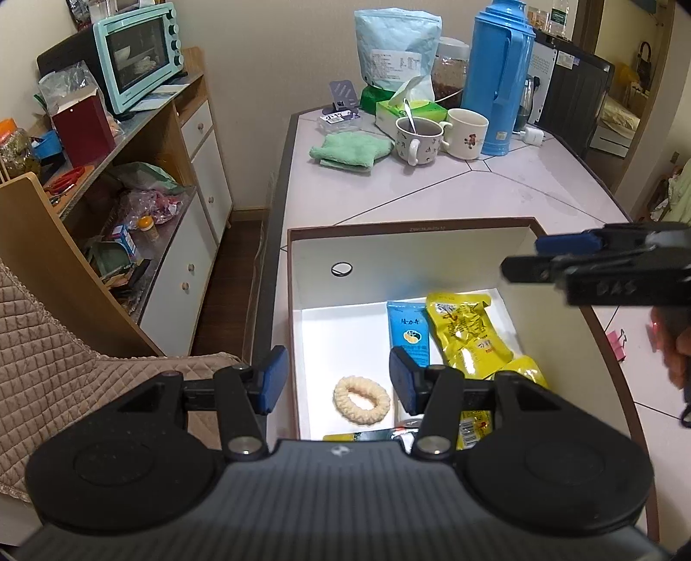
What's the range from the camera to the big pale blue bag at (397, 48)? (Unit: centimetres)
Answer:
56.3 centimetres
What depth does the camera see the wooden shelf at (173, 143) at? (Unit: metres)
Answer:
0.876 metres
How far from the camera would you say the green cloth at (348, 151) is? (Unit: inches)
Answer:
20.7 inches
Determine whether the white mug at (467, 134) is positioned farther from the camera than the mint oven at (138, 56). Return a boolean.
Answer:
false
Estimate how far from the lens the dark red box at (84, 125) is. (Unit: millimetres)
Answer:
458 millimetres
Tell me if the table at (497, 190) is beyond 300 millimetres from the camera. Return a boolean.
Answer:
true
